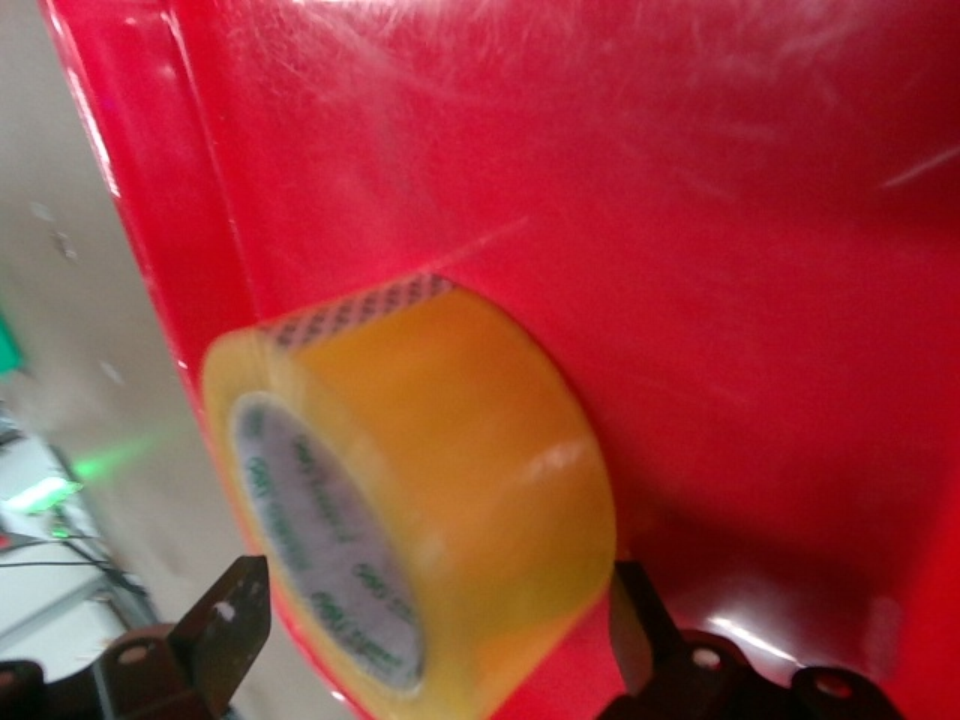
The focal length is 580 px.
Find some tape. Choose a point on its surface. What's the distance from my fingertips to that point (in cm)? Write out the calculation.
Where the fingertips would meet: at (445, 573), depth ≈ 16.4 cm
Tape: at (449, 495), depth ≈ 10.7 cm
Ahead = object depth − fingertip depth = 10.7 − 16.4 = -5.7 cm
Right of the fingertips ≈ 0.4 cm
Down from the fingertips ≈ -3.5 cm
Distance = √(ahead² + right² + down²) = √((-5.7)² + 0.4² + (-3.5)²) = 6.7 cm
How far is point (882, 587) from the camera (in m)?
0.103
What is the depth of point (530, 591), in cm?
11.5
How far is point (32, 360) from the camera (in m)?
0.774
